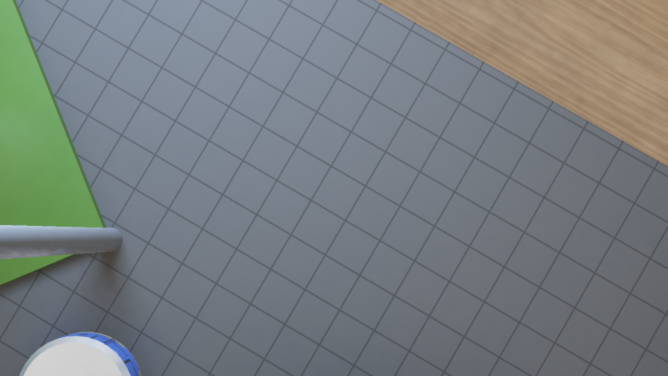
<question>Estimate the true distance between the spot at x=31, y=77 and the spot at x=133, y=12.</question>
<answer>Around 0.091 m</answer>
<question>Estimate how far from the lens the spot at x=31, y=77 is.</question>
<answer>Around 0.638 m</answer>
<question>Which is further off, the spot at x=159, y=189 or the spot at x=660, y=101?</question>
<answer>The spot at x=660, y=101</answer>
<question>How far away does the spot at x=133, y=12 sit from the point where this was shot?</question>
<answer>Around 0.648 m</answer>
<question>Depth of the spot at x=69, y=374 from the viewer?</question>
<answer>Around 0.599 m</answer>
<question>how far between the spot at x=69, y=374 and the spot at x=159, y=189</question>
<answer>Around 0.148 m</answer>
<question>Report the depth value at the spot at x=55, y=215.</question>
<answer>Around 0.632 m</answer>
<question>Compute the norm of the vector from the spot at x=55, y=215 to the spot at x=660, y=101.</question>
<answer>Around 1.132 m</answer>
